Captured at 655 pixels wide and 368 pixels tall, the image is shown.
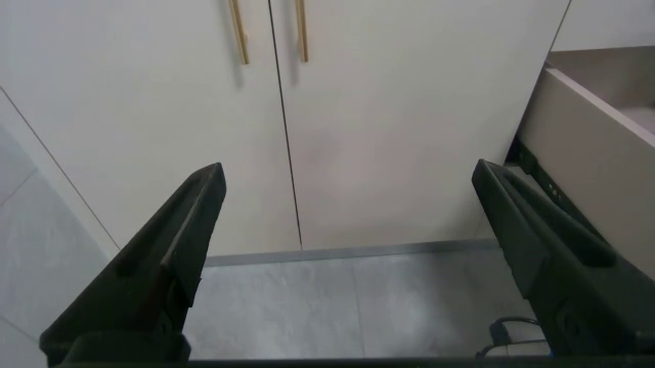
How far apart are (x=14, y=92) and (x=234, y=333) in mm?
573

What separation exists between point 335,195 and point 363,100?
0.206 metres

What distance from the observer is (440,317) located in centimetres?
73.7

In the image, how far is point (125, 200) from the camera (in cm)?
61.1

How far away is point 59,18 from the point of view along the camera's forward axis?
0.405 metres

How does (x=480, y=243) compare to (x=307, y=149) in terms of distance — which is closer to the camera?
(x=307, y=149)

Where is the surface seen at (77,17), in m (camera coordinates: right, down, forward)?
(-0.306, -0.210, 0.405)

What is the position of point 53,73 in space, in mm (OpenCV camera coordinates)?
(-369, -157, 447)

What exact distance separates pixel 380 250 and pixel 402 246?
58 millimetres

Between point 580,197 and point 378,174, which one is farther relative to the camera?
point 378,174

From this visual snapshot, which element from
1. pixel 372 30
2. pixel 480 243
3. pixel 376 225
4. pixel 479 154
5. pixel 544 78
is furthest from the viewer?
pixel 480 243

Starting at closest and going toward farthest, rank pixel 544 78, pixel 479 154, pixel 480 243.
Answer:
pixel 544 78 → pixel 479 154 → pixel 480 243

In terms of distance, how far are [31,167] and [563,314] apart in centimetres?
70.2

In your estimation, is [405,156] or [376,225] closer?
[405,156]

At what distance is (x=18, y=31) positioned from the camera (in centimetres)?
41.0

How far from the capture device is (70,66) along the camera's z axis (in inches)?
17.45

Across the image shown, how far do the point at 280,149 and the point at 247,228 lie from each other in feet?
0.701

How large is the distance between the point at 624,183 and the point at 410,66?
308 mm

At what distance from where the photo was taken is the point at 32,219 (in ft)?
1.742

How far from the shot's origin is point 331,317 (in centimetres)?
74.9

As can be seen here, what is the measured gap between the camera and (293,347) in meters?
0.700

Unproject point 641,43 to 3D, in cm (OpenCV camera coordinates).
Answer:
(46.7, -21.6, 48.9)

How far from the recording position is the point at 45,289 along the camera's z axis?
1.805 feet
